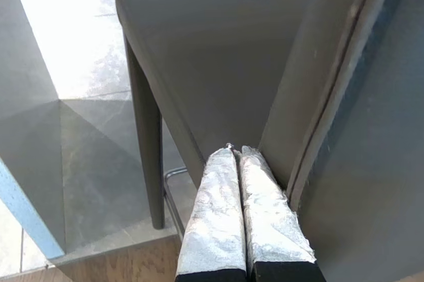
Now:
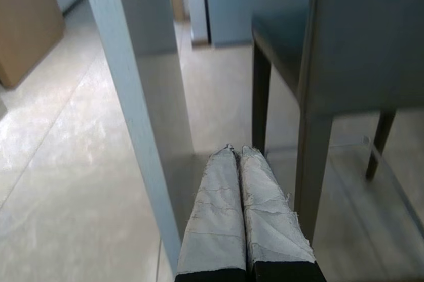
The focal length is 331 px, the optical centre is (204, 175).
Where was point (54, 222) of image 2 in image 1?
out of view
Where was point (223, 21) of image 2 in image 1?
out of view
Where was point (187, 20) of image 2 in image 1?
out of view
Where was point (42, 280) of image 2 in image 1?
out of view
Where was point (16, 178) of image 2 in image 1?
out of view
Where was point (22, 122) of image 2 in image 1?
out of view
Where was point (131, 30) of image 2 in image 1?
out of view
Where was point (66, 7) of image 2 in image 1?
out of view
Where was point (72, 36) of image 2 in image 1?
out of view
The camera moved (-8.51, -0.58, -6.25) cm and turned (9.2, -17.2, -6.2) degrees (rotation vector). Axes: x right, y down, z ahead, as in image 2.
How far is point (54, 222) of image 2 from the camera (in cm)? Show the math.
Match in image 1: out of view, so can't triangulate
Depth ≈ 111.1 cm
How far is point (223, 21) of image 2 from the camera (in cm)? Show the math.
Match in image 1: out of view, so can't triangulate
Depth ≈ 206.6 cm
